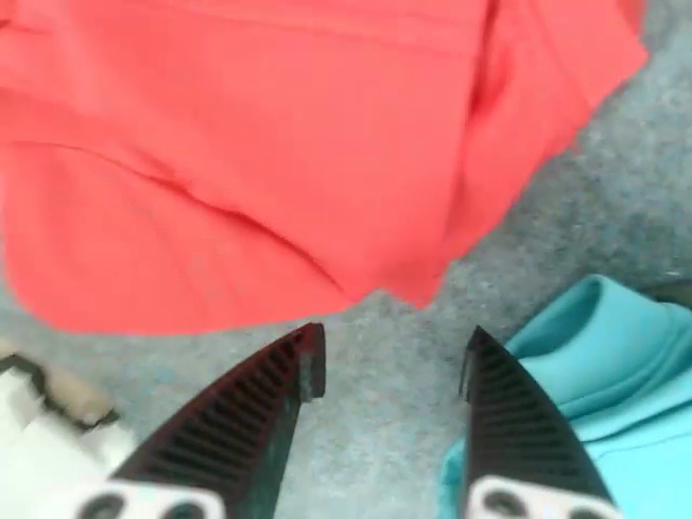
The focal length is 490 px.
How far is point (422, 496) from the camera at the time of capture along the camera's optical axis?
23.3 centimetres

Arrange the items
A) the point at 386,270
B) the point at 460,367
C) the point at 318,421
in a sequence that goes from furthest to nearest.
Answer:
1. the point at 318,421
2. the point at 460,367
3. the point at 386,270

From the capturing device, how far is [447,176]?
0.141m

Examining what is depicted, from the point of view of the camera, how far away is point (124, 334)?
0.206 metres

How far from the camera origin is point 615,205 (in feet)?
0.465

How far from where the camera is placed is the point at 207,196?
0.156 m

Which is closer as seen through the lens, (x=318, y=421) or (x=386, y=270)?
(x=386, y=270)

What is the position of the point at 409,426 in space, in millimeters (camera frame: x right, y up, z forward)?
(23, -71, 208)

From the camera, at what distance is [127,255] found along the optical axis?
0.176 m

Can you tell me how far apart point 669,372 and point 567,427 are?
0.154 feet

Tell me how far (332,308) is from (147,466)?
9.6 cm

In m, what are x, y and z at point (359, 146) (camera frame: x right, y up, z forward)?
(0.001, 0.033, 0.143)

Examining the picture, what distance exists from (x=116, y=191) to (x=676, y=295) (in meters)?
0.185

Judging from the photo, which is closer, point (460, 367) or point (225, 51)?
point (225, 51)

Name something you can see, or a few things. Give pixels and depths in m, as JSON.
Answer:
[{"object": "red shirt", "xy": [270, 162], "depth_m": 0.149}, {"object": "teal shirt", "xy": [584, 368], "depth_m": 0.131}]

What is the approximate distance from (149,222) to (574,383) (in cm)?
14.3

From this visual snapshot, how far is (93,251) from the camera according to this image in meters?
0.179

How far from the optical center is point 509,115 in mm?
131
